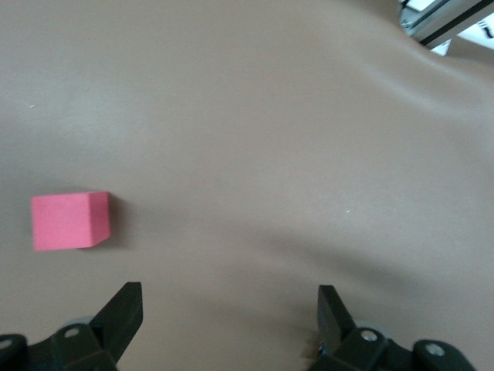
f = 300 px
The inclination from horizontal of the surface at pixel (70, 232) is 1 deg.
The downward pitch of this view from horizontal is 84 deg.
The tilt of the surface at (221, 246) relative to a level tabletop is 0 deg.
